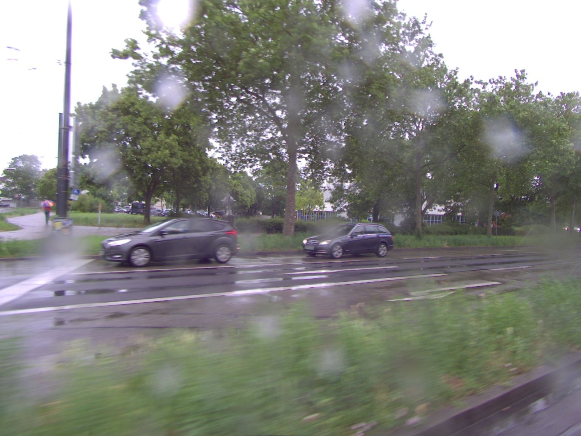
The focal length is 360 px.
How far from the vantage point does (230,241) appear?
39.4 feet

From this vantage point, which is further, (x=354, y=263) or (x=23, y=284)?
(x=354, y=263)

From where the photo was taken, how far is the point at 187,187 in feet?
118

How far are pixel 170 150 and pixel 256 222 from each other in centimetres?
1215

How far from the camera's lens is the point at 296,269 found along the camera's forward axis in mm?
10265

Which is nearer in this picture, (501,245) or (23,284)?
(23,284)

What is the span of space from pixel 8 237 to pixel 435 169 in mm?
28414

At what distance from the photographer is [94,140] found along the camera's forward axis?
31.6 meters

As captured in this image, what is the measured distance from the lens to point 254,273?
921 cm

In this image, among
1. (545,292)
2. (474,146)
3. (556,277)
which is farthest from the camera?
(474,146)

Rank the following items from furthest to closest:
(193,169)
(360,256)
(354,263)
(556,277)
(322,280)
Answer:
(193,169), (360,256), (354,263), (322,280), (556,277)

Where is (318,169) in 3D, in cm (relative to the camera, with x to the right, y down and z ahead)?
(198, -330, 2540)

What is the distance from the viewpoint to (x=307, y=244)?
49.1ft

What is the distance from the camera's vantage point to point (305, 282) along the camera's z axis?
320 inches

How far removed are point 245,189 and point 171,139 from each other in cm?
4771

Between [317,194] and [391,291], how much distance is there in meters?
60.3

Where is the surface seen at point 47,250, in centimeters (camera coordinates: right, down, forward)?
(-796, 104, 1142)

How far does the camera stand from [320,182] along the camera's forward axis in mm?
27373

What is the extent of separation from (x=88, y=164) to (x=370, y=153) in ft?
80.5

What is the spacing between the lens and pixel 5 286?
6.48 meters

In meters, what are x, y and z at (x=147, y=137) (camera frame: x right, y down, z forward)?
(-11.97, -6.48, 29.49)

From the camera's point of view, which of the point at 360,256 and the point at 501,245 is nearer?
the point at 360,256

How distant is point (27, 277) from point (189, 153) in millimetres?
25879
